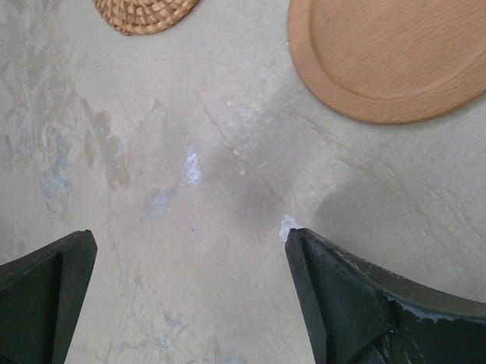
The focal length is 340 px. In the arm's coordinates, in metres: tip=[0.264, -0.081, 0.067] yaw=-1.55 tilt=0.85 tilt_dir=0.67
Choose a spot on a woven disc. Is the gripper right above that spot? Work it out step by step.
Woven disc: at (142, 12)
Going straight down, the gripper lands at: (249, 209)
Offset right in the picture ≈ -0.070 m
Offset up in the picture ≈ 0.112 m
Picture right, in the arm's axes = (cos(yaw), sin(yaw)) = (cos(-1.55), sin(-1.55)) = (0.021, -1.000)
Picture up, in the arm's axes = (-sin(yaw), cos(yaw)) = (1.000, 0.021)
Move = offset right * picture right + offset up * picture up = -0.070 * (0.021, -1.000) + 0.112 * (1.000, 0.021) = (0.111, 0.072) m
New position = tip + move = (0.264, -0.081) + (0.111, 0.072) = (0.375, -0.009) m
Length of the move = sqrt(0.111^2 + 0.072^2) = 0.132 m
Lined up (within 0.02 m)? 0.132 >= 0.02, so no
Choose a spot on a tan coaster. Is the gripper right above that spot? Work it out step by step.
Tan coaster: at (401, 51)
Going straight down, the gripper lands at: (249, 209)
Offset right in the picture ≈ 0.069 m
Offset up in the picture ≈ 0.079 m
Picture right, in the arm's axes = (cos(yaw), sin(yaw)) = (cos(-1.55), sin(-1.55)) = (0.021, -1.000)
Picture up, in the arm's axes = (-sin(yaw), cos(yaw)) = (1.000, 0.021)
Move = offset right * picture right + offset up * picture up = 0.069 * (0.021, -1.000) + 0.079 * (1.000, 0.021) = (0.080, -0.067) m
New position = tip + move = (0.264, -0.081) + (0.080, -0.067) = (0.344, -0.148) m
Length of the move = sqrt(0.080^2 + (-0.067)^2) = 0.104 m
Lined up (within 0.02 m)? 0.104 >= 0.02, so no
